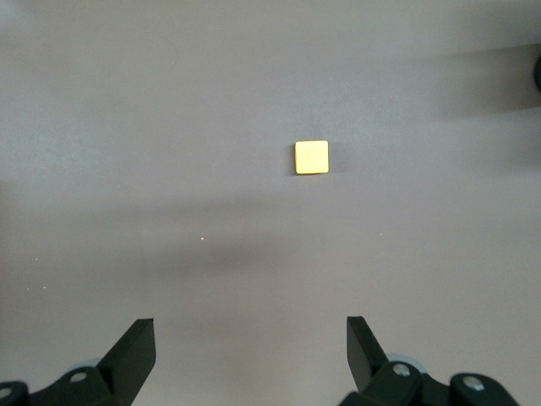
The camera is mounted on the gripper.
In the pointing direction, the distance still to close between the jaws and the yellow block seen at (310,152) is 14in.
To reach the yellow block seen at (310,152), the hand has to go right.
